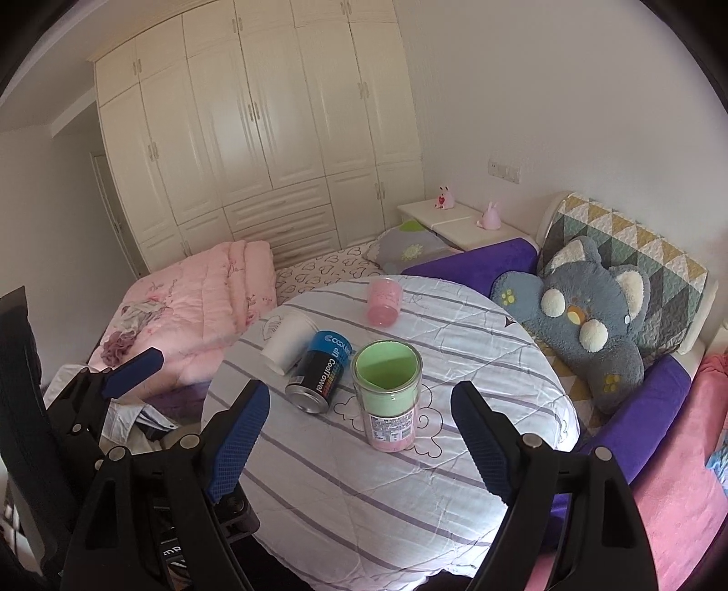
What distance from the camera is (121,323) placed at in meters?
0.865

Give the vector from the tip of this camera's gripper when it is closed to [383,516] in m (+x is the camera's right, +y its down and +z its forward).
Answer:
(0.025, 0.180, 0.110)

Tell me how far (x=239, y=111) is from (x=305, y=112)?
47.0 cm

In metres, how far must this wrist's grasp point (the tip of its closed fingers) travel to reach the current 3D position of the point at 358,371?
0.131

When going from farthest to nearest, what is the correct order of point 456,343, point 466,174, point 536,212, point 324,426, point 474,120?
point 466,174, point 474,120, point 536,212, point 456,343, point 324,426

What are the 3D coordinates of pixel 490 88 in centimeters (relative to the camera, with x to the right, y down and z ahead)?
(67.5, -114.5, 97.5)

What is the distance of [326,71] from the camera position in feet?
4.619

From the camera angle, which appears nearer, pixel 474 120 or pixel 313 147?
pixel 474 120

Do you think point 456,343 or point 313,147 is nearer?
point 456,343

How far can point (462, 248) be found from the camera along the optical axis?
1.229m

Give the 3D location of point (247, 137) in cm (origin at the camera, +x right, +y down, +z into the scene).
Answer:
(-76.5, -119.7, 154.3)

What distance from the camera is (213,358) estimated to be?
86.3 centimetres

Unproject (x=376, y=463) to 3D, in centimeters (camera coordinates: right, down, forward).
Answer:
(2.0, 17.7, 29.4)

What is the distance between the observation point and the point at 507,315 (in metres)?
0.457

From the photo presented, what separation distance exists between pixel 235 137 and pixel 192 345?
150.0cm

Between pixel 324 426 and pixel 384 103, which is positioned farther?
pixel 384 103

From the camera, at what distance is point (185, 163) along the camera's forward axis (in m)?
1.490

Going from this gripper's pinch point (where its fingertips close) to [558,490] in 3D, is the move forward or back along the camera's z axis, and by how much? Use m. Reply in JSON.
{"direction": "back", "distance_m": 0.073}

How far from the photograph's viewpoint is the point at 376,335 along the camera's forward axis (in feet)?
1.560

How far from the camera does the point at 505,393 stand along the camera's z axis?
333mm

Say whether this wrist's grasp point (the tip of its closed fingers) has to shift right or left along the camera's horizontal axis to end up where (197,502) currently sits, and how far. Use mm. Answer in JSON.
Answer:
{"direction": "left", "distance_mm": 42}

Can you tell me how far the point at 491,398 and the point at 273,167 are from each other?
194.9 cm

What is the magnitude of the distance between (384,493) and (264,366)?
290mm

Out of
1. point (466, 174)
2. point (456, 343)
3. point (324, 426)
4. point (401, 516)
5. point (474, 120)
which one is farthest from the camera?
point (466, 174)

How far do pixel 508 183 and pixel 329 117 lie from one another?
1283 mm

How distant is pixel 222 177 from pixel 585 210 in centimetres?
207.7

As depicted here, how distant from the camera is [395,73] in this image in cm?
151.0
